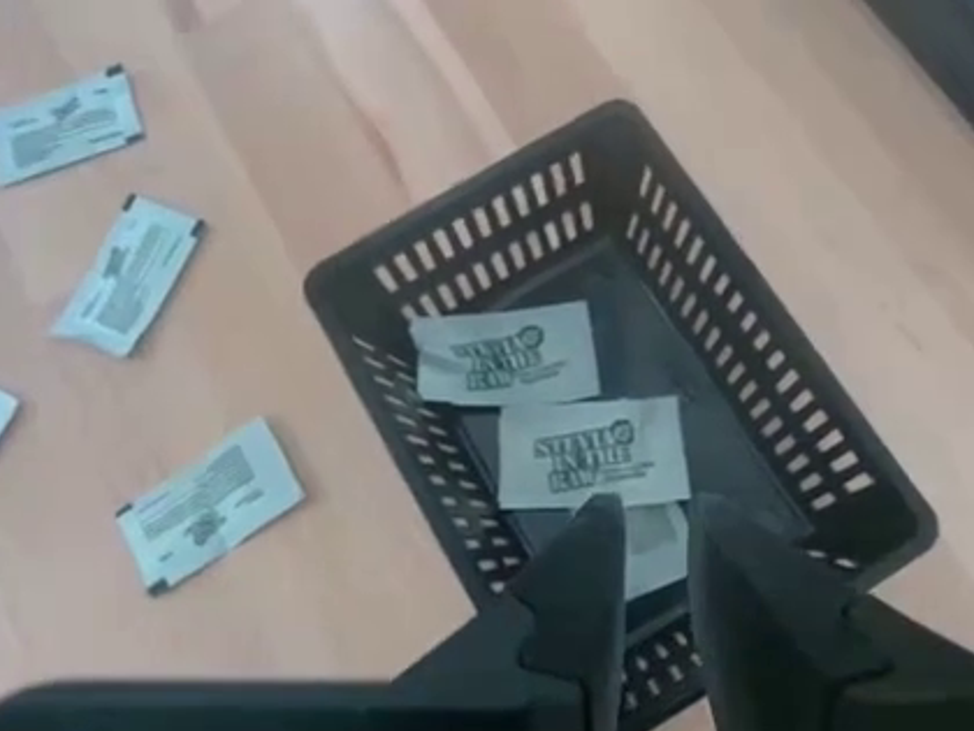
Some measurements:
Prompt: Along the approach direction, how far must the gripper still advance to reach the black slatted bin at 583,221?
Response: Approximately 17.2cm.

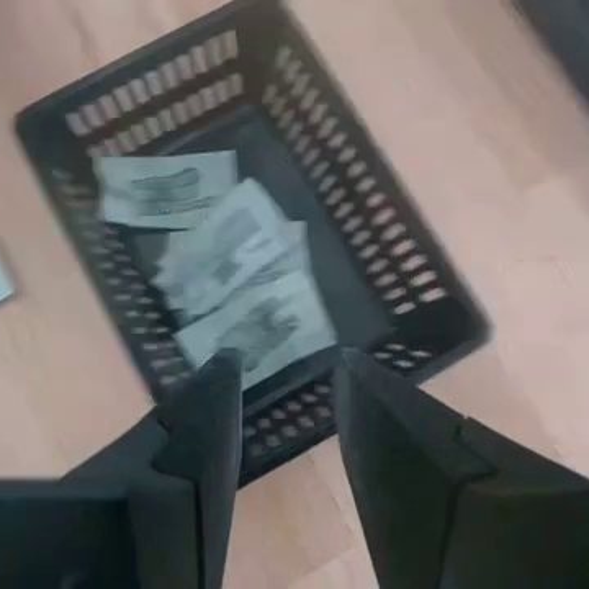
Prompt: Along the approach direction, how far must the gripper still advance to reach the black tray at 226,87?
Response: Approximately 15.6cm.

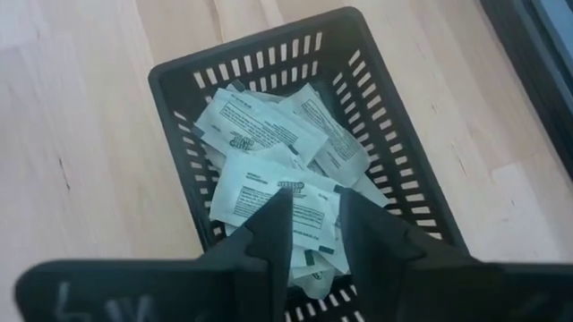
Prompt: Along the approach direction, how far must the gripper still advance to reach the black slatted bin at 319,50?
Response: Approximately 8.7cm.

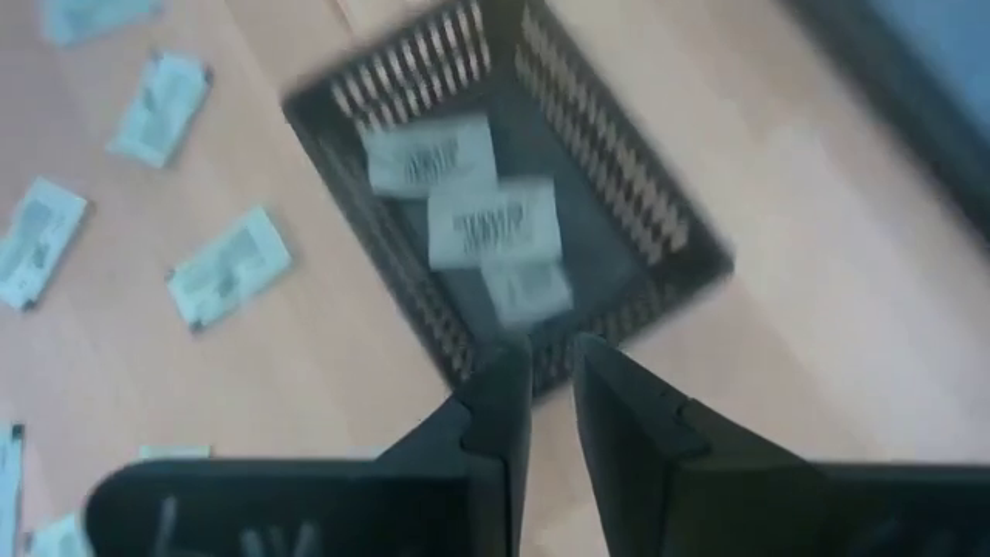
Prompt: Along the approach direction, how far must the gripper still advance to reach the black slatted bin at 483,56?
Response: Approximately 16.4cm.

